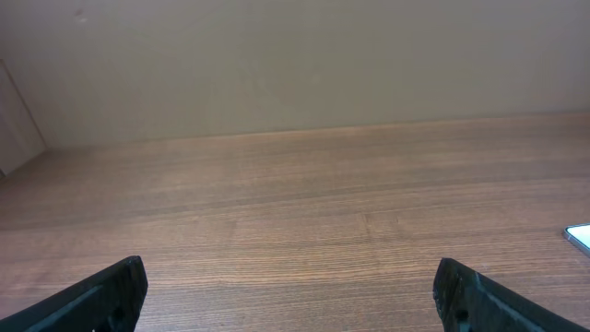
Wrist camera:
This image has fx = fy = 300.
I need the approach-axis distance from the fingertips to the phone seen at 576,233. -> 0.178 metres along the approach axis.
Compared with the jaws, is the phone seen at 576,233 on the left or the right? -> Pretty sure it's right.
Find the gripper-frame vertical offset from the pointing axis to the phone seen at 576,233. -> You'd move 0.127 metres down.
